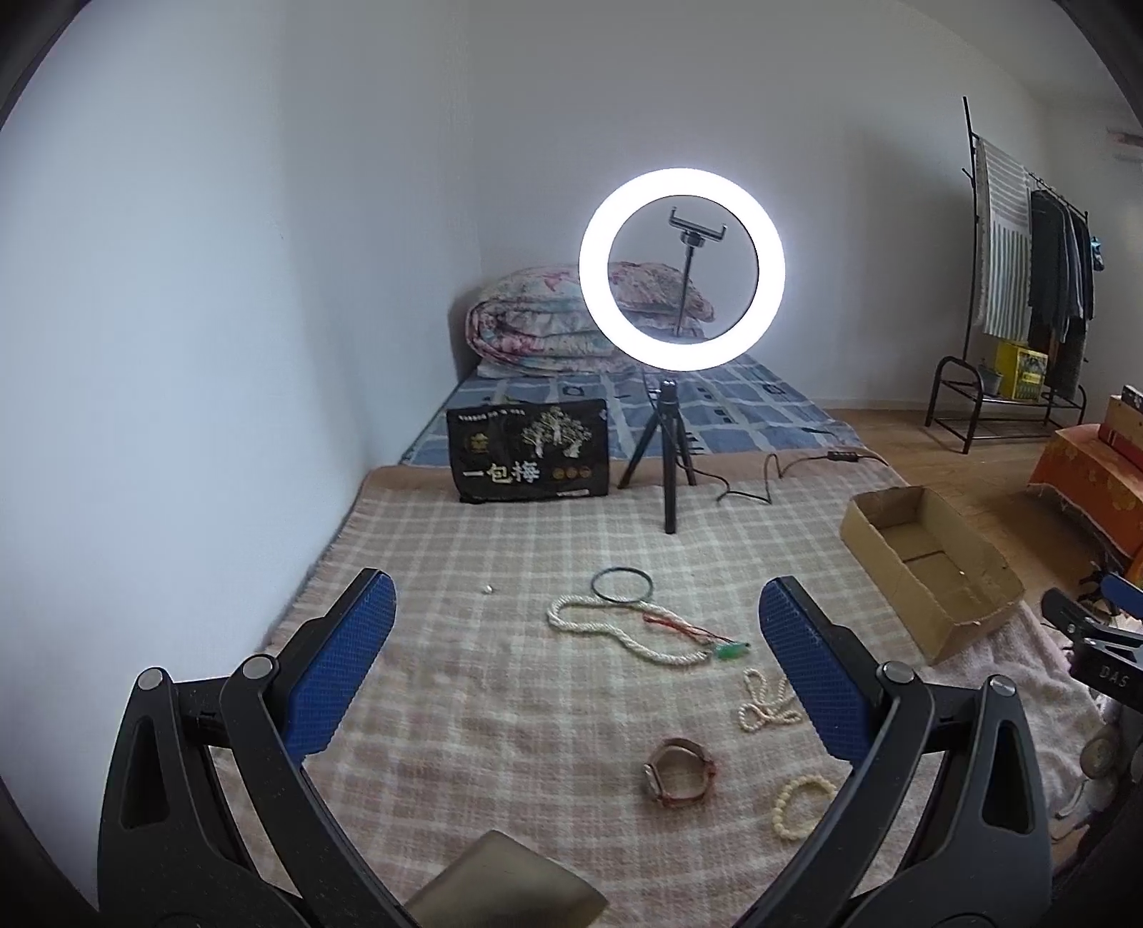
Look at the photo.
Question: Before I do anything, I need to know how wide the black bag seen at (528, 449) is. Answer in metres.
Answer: about 0.145m

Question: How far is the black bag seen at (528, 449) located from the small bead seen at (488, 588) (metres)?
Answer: about 0.226m

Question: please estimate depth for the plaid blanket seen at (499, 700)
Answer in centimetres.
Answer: about 35.0cm

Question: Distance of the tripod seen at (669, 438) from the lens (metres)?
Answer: about 0.587m

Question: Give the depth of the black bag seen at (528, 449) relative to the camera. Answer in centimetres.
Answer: about 63.9cm

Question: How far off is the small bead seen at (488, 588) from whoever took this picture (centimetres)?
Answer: about 48.2cm

